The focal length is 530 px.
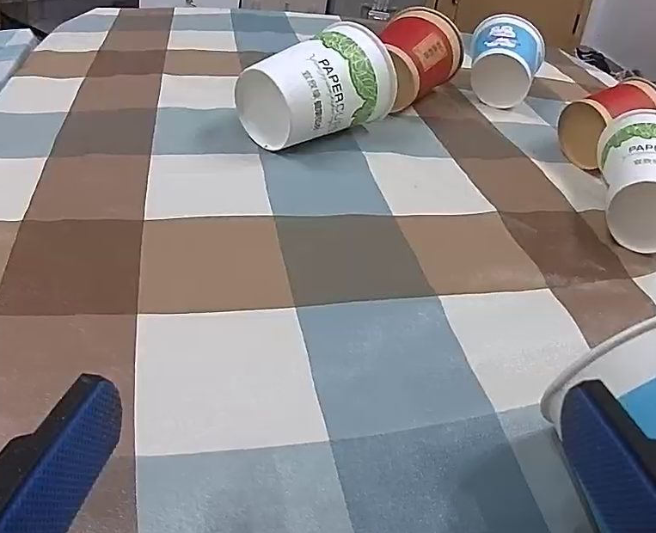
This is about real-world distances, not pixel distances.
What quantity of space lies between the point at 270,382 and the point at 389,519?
0.067 metres

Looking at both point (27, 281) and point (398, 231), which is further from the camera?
point (398, 231)

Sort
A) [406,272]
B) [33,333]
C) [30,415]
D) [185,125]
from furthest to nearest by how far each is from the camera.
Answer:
[185,125], [406,272], [33,333], [30,415]

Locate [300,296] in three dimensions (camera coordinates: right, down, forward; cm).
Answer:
(-1.2, 1.3, 22.9)

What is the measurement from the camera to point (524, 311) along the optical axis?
0.787ft

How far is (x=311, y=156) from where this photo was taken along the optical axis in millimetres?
322

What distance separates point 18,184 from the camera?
25.9 cm

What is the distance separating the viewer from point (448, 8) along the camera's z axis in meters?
2.243

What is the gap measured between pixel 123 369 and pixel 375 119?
237 millimetres

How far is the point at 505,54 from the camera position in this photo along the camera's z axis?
40.5 cm

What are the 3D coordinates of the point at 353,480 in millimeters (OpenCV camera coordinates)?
(8, 72, 166)

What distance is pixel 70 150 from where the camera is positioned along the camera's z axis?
0.959ft

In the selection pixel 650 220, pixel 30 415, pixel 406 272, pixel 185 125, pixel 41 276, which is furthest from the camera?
pixel 185 125

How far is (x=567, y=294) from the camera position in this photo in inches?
10.02

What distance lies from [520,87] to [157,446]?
40.2 cm

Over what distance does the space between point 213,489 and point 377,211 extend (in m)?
0.178

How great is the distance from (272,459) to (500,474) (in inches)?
3.17

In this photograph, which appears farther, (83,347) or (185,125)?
(185,125)

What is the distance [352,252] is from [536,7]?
2.626 metres

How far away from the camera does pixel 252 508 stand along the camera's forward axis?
15.3cm

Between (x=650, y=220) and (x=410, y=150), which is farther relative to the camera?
(x=410, y=150)

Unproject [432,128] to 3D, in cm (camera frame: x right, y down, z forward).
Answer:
(7.8, -10.3, 38.3)

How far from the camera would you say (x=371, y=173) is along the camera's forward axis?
31.8cm
